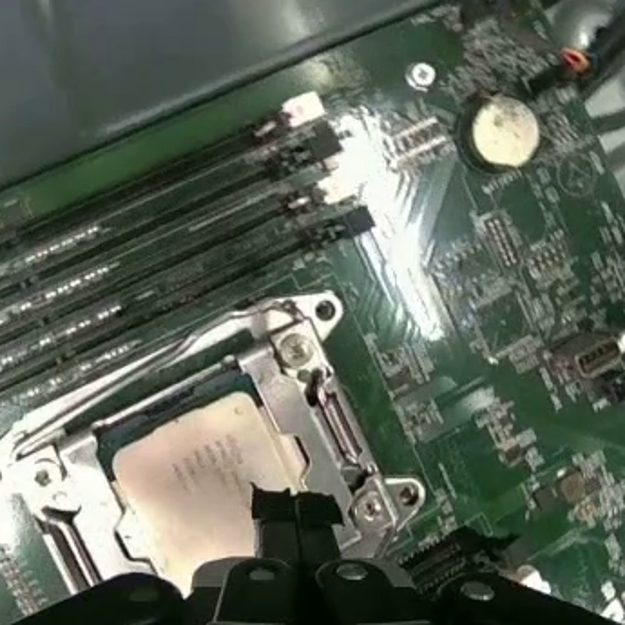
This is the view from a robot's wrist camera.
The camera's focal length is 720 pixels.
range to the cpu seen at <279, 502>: 15.2 cm
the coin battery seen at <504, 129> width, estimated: 2.3 cm
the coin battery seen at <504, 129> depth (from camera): 19.8 cm
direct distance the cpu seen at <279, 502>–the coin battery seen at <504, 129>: 11.7 cm
